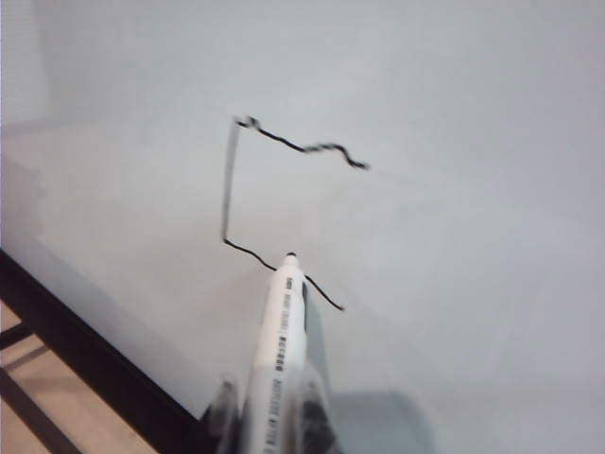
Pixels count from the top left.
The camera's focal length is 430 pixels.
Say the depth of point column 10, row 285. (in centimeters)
47.8 centimeters.
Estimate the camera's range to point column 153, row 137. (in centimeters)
About 24.9 centimeters from the camera.
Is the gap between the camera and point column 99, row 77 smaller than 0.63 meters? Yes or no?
Yes.
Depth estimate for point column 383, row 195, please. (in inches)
6.7 inches, roughly.
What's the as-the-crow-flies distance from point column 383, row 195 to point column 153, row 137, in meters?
Close to 0.148 meters.
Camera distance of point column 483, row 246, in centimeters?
Depth: 15.4 centimeters.
